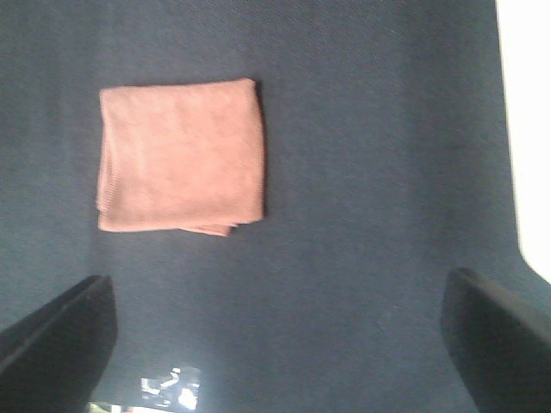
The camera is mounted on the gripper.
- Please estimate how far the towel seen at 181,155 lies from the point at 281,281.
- roughly 16.6 cm
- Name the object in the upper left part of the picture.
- a folded orange-pink cloth
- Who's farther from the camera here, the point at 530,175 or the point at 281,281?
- the point at 281,281
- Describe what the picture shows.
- A folded orange-pink cloth lies on a dark surface, with a white object along the right edge, a shiny item at the bottom left, and dark gripper fingers in the lower corners.
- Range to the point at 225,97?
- roughly 43.9 cm
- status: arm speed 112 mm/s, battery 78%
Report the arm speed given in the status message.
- The arm speed is 112 mm/s.
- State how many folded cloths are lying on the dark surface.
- There is one folded cloth.
